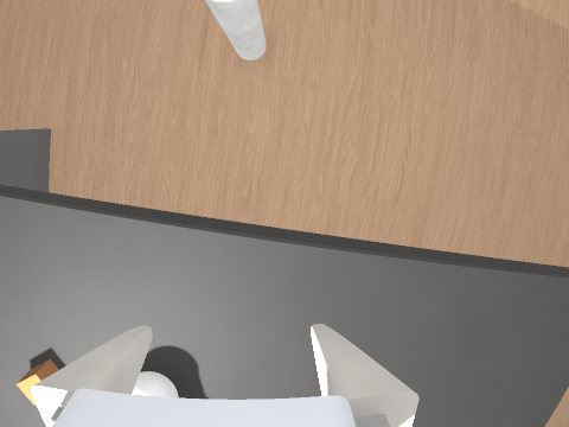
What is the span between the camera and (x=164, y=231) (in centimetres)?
23.6

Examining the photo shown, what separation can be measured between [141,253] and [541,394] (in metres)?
0.41

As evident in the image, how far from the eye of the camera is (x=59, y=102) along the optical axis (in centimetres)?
98.4

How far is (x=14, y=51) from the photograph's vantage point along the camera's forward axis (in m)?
0.93

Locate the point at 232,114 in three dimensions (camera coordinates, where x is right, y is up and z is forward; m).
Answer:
(-0.148, 0.287, 1.004)

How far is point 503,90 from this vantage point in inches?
38.59

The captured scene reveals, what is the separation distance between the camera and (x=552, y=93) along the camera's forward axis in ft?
3.20

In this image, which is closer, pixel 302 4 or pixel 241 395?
pixel 241 395

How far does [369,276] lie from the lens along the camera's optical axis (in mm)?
243

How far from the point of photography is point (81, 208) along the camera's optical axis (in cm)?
23.3

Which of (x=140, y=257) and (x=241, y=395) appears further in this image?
(x=241, y=395)

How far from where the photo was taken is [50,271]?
24.4 centimetres

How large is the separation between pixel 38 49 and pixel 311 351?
1288 millimetres

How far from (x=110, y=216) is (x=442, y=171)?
102.5 centimetres

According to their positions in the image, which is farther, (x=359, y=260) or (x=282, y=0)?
(x=282, y=0)

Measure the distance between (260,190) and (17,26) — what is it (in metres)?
1.08

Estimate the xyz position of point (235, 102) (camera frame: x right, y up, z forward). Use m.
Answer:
(-0.140, 0.321, 0.996)
